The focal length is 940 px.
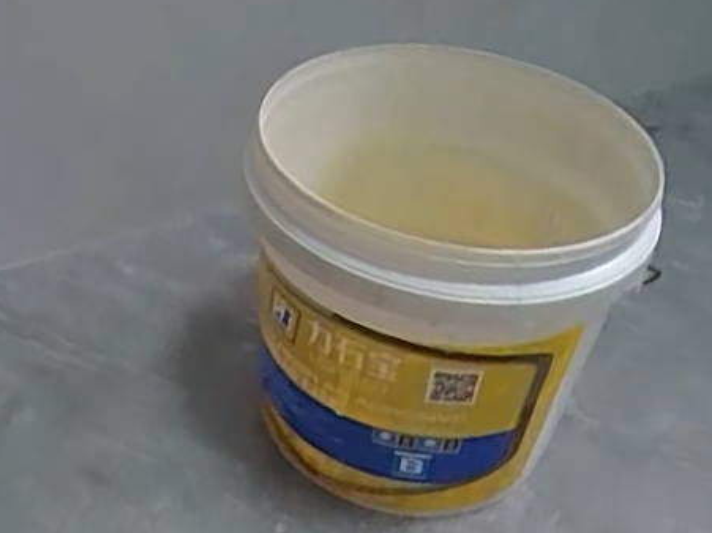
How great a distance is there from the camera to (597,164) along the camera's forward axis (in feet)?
2.252

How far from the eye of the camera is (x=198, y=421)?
2.303ft

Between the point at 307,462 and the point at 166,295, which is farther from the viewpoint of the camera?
the point at 166,295

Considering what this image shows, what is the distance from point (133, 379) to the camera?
730mm

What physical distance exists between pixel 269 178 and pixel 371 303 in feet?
0.325

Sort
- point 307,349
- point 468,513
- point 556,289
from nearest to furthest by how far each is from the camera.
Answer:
1. point 556,289
2. point 307,349
3. point 468,513

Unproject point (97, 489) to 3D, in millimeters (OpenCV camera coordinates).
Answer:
(-180, 155, 648)

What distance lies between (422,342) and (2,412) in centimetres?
35.1

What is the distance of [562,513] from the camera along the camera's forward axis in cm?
66.9

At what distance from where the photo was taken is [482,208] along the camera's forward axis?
27.24 inches

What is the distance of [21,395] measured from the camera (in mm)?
711

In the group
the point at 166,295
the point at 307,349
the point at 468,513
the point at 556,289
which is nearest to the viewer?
the point at 556,289

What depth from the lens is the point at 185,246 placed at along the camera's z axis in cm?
88.2

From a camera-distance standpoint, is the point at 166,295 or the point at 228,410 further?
the point at 166,295

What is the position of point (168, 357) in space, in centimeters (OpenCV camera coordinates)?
(-15.0, 7.3, 74.6)

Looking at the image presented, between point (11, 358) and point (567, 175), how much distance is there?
0.454 metres

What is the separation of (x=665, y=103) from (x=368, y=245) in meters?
0.764

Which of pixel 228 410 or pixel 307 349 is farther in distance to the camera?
pixel 228 410

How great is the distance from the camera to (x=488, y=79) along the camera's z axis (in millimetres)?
678

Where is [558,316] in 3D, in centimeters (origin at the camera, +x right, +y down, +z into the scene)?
(11.5, 2.8, 53.9)

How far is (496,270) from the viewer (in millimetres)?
505

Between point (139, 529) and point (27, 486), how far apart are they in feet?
0.289

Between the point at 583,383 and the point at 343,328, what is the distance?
0.904 ft
